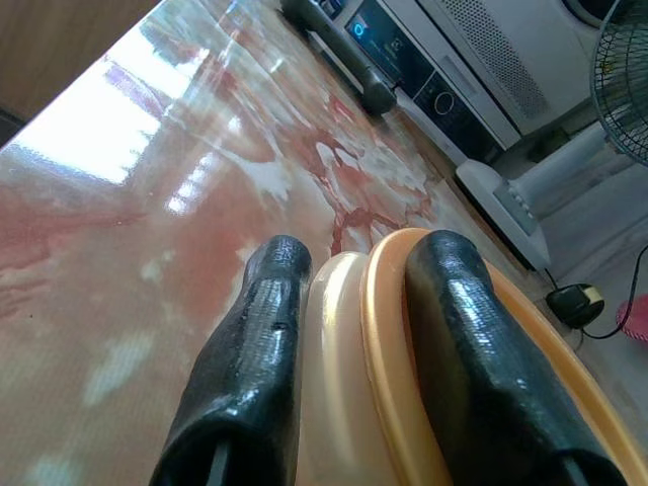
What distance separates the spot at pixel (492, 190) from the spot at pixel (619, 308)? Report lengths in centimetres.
approx. 32.5 cm
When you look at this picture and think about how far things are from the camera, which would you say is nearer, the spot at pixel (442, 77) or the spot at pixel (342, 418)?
the spot at pixel (342, 418)
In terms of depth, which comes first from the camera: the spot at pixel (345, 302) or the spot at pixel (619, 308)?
the spot at pixel (345, 302)
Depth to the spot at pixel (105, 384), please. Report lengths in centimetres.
approx. 9.8 cm
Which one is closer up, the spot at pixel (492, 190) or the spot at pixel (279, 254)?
the spot at pixel (279, 254)
